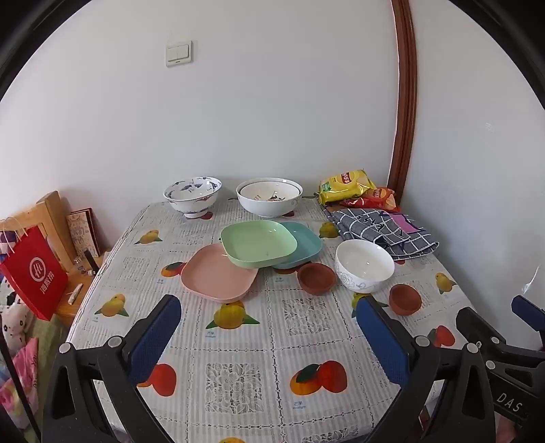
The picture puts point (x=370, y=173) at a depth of 74.2 centimetres.
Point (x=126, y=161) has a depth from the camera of 59.3 centimetres.
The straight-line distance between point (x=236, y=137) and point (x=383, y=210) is 51.2 centimetres.
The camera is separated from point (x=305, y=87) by 54.6 centimetres.
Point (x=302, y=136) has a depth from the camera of 64.4 centimetres.
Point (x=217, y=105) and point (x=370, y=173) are 62.0 centimetres apart.
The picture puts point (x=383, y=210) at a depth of 55.0 centimetres.
